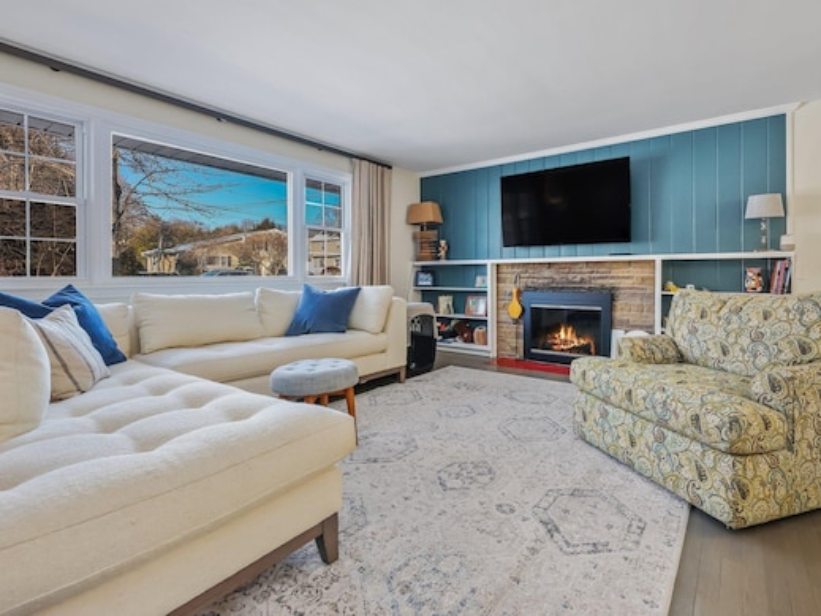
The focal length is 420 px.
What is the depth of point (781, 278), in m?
3.284
